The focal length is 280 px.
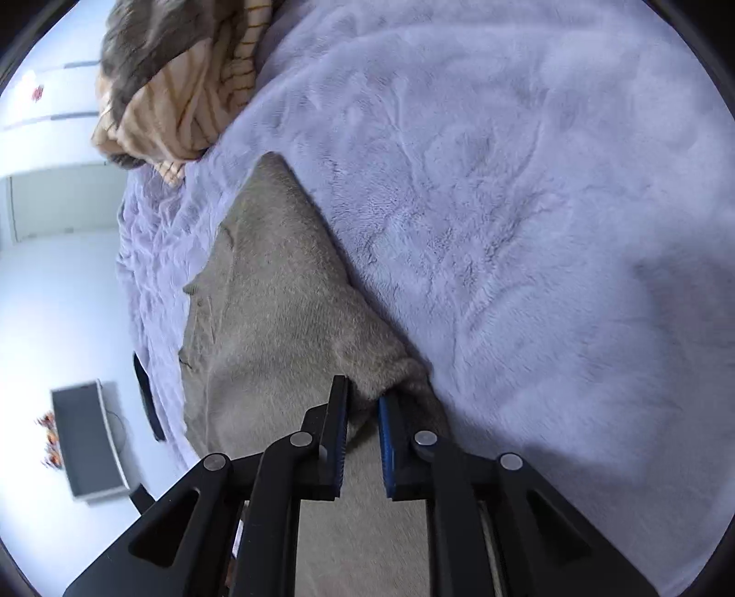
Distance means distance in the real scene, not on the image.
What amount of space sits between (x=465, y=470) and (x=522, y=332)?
0.046m

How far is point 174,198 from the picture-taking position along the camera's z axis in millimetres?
359

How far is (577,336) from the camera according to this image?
6.7 centimetres

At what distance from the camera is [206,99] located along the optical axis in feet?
0.548

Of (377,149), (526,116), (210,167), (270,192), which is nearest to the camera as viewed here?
(526,116)

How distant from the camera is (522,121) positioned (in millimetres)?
70

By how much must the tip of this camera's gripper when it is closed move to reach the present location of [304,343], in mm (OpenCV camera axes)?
(-31, -20, 20)

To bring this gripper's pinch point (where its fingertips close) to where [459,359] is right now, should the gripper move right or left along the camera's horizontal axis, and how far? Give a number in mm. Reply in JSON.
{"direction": "right", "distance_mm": 35}

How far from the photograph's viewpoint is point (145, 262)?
1.773 feet

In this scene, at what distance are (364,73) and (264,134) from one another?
90 millimetres

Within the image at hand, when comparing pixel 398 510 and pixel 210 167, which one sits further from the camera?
pixel 210 167

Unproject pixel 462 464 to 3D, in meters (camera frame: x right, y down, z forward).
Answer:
(0.028, 0.041, 0.065)

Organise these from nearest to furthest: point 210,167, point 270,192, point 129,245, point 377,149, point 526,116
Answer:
point 526,116, point 377,149, point 270,192, point 210,167, point 129,245

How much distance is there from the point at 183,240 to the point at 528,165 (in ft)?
1.266

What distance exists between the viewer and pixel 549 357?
0.241ft

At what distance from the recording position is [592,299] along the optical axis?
0.206 ft

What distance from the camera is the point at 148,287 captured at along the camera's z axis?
0.548 m

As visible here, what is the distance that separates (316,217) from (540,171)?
111mm

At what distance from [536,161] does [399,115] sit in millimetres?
62

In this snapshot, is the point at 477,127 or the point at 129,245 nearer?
the point at 477,127

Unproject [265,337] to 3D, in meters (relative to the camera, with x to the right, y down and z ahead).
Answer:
(-0.059, 0.016, 0.168)

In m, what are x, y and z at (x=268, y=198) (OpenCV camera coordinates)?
(-0.059, -0.073, 0.164)

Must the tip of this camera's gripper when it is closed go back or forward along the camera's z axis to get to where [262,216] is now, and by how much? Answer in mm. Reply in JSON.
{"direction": "forward", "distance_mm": 40}

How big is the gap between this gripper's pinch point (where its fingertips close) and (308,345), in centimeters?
3.9

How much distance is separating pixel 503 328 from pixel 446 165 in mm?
63

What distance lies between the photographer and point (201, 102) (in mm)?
165
